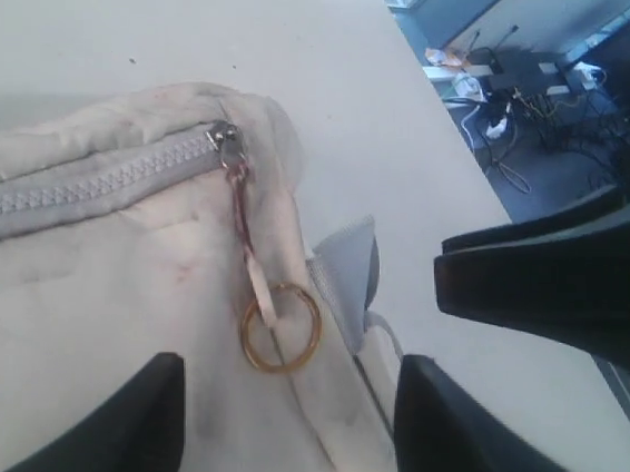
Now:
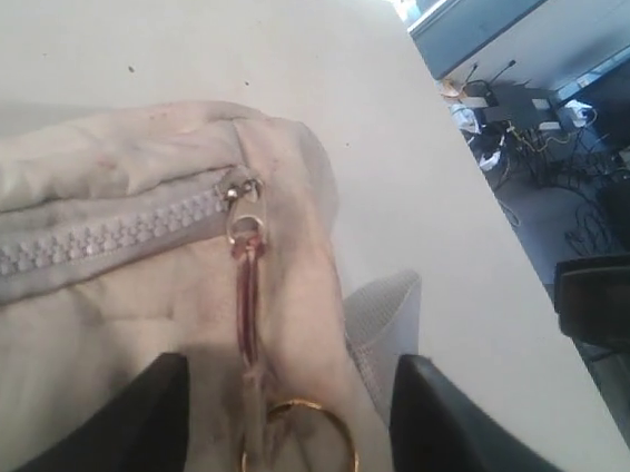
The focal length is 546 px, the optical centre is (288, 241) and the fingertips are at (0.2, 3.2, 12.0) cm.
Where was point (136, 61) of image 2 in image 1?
[135, 54]
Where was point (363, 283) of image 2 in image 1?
[334, 230]
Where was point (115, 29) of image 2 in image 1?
[115, 27]
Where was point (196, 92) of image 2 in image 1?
[189, 77]
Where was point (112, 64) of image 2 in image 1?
[114, 57]
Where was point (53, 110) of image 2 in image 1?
[63, 99]
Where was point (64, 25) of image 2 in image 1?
[71, 26]
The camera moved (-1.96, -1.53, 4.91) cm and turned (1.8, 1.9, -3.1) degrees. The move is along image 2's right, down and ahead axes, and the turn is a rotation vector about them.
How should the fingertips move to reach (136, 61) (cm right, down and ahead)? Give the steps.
In image 1: (135, 54)
Lens distortion: small
With the camera's turn undone = (135, 54) rotated by (-1.8, -1.9, 3.1) degrees = (127, 63)
Shift in x = 127 - 136 = -9 px, too small to triangulate
Depth ≈ 30.5 cm
Right of the camera ≈ -8.4 cm
Down from the camera ≈ -9.9 cm
Offset = (right, down, depth) - fingertips = (-8.4, -9.9, 30.5) - (0.2, 3.2, 12.0) = (-8.6, -13.1, 18.5) cm
Is that point where the fingertips would close? no
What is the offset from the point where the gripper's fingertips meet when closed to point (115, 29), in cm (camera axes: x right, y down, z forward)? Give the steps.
In image 1: (115, 27)
Lens distortion: small
With the camera's turn undone = (115, 27) rotated by (-1.8, -1.9, 3.1) degrees = (108, 35)
Shift in x = 108 - 115 = -7 px, too small to triangulate
Depth ≈ 30.7 cm
Right of the camera ≈ -9.6 cm
Down from the camera ≈ -11.8 cm
Offset = (right, down, depth) - fingertips = (-9.6, -11.8, 30.7) - (0.2, 3.2, 12.0) = (-9.8, -15.0, 18.7) cm
Is that point where the fingertips would close? no
